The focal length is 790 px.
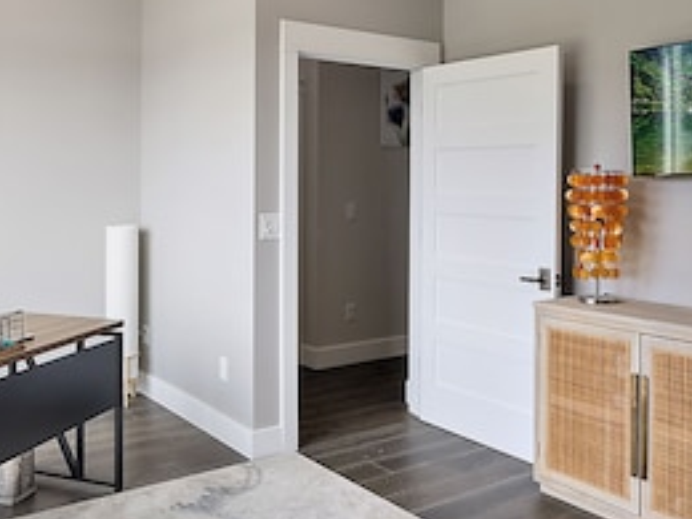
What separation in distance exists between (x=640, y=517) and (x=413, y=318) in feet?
5.23

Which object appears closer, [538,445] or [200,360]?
[538,445]

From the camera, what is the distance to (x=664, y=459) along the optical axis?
304 centimetres

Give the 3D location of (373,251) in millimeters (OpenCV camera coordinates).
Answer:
(191, -77, 5928)

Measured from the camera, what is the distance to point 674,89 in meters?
3.16

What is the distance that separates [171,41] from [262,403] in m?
2.06

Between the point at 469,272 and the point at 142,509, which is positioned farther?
the point at 469,272

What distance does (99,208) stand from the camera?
4613 millimetres

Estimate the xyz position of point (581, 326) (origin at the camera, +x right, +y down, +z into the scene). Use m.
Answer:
(0.93, 0.25, 3.28)

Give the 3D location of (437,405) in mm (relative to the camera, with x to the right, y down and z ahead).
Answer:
(468, 753, 4309)

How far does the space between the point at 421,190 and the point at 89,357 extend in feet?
6.43

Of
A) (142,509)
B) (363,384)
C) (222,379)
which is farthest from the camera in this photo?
(363,384)

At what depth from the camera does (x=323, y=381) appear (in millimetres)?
5265

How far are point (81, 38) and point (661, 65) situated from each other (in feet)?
10.2

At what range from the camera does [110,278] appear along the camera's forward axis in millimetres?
4559

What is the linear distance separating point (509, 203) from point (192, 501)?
6.36ft

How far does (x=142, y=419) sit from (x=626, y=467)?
2.46 meters

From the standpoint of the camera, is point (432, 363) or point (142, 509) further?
point (432, 363)

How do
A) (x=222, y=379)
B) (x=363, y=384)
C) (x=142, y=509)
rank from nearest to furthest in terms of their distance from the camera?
(x=142, y=509) < (x=222, y=379) < (x=363, y=384)

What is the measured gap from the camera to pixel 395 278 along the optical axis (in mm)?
6038

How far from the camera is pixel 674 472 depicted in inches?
119

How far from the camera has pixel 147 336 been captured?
4.74 meters

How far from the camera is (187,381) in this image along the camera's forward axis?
435cm
